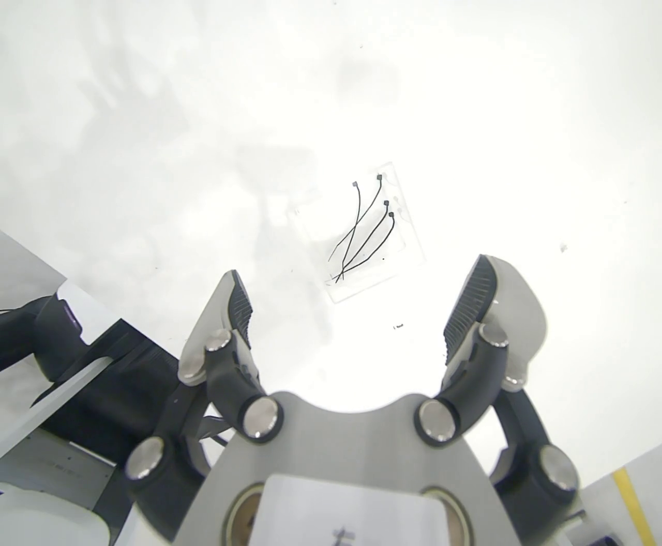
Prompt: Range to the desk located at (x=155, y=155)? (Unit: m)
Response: 0.189 m

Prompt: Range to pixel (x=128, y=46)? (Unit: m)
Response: 0.167 m

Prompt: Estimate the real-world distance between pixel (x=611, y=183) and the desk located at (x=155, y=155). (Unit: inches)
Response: 17.3 in

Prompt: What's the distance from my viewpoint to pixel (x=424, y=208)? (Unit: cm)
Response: 23.0 cm

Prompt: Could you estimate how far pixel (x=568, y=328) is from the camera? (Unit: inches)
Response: 11.8 in

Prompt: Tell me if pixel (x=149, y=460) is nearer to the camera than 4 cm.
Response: nope

